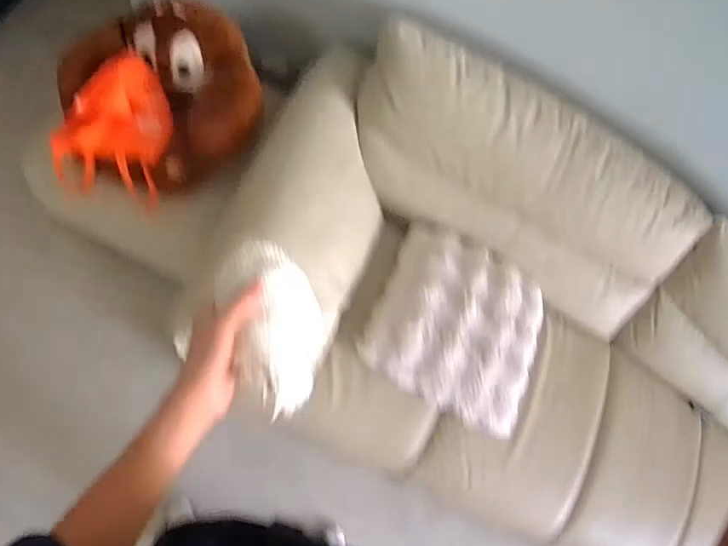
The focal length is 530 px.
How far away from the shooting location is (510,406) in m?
1.245

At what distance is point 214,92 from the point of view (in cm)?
125.1

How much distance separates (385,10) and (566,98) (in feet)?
1.572

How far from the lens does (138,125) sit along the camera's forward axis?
1.188 meters

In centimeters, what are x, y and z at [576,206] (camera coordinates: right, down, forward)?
(57.6, -18.3, 130.7)

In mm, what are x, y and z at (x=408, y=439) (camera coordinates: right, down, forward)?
(123, 394, 1240)

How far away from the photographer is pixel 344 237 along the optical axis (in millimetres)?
1274

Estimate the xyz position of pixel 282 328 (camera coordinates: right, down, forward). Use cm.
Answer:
(-8.4, 5.8, 53.7)

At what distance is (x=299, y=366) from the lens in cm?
55.6

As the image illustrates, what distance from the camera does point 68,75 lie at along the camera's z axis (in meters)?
1.186

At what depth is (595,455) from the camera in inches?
53.99

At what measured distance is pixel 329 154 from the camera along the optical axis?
130.4 centimetres

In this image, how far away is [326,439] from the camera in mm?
1258

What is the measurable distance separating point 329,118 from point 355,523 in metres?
1.070

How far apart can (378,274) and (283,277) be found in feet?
2.571

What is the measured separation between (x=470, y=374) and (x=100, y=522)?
0.971 m
